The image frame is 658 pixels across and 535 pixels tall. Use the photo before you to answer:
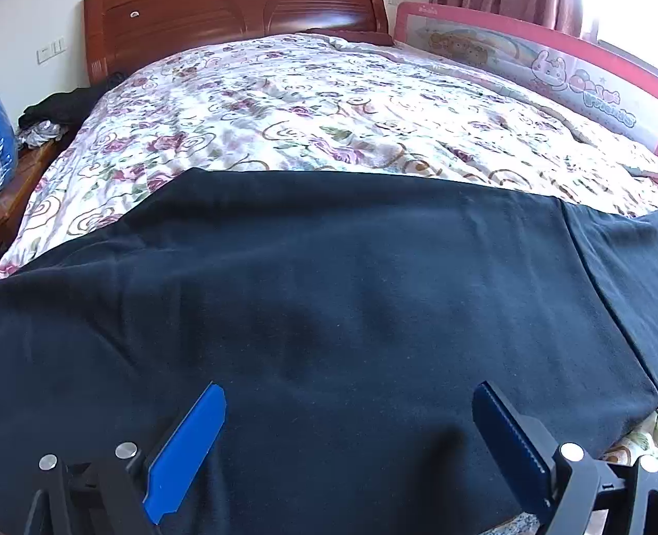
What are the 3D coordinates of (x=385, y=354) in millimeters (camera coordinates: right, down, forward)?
(26, 39, 140)

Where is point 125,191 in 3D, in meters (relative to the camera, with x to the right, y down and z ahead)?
(-0.225, -0.089, 0.296)

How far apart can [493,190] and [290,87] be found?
50.6 centimetres

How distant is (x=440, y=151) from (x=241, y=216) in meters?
0.236

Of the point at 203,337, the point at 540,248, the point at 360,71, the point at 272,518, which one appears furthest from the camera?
the point at 360,71

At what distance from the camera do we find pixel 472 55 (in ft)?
4.340

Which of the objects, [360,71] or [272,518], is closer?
[272,518]

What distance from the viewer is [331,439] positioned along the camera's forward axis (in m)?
0.111

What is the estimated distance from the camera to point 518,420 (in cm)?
7.3

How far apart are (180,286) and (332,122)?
32.6 centimetres

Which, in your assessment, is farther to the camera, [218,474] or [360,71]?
[360,71]

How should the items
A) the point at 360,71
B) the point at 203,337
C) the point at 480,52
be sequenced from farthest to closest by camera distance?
the point at 480,52, the point at 360,71, the point at 203,337

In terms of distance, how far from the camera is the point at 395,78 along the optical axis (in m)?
0.712

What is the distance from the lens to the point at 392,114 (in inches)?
17.54

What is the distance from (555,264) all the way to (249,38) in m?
1.833

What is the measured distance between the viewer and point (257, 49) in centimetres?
102.9

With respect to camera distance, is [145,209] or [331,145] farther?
[331,145]

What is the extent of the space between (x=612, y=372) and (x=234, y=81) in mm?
864

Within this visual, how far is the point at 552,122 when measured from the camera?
54.9cm

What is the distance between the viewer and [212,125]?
1.393 feet

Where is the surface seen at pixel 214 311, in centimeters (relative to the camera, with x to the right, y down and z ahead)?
(-5.9, 2.1, 15.7)

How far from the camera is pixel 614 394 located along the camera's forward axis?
0.114m

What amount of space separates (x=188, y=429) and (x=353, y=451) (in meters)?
0.062
